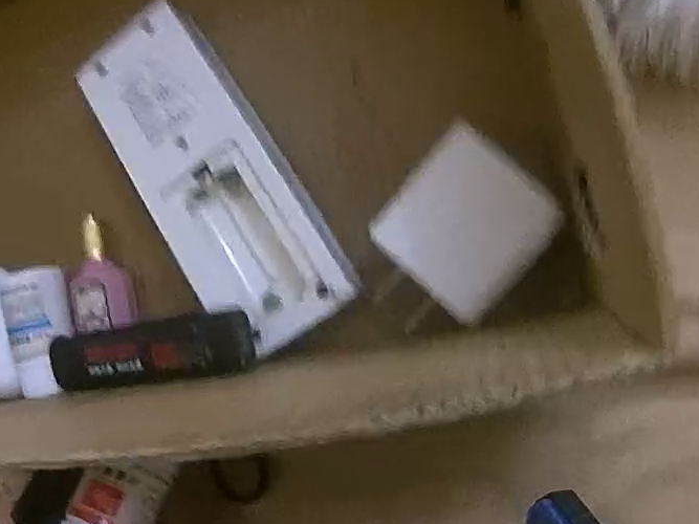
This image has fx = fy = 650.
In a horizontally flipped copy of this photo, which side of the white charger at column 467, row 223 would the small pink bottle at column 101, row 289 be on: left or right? right
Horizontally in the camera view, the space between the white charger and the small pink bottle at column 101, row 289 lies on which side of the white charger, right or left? left
